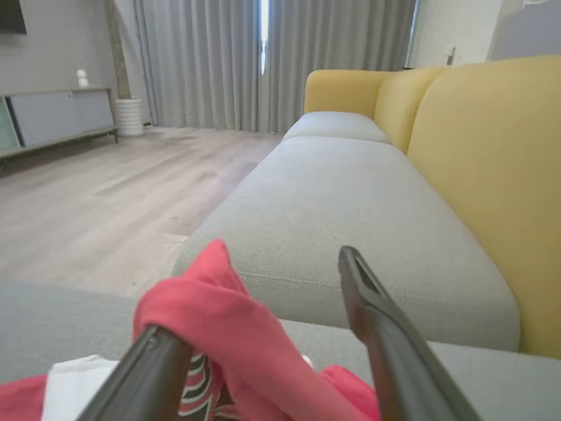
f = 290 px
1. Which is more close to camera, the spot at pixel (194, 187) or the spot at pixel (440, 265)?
The spot at pixel (440, 265)
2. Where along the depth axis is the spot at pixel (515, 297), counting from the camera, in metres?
Around 0.45m
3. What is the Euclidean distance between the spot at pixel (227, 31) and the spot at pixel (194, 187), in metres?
Around 2.28m
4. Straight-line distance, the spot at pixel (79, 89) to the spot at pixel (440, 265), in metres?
Around 2.72m
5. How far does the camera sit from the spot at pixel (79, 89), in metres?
Around 2.22m
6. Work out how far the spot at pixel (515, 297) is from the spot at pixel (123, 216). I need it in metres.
Around 1.43m
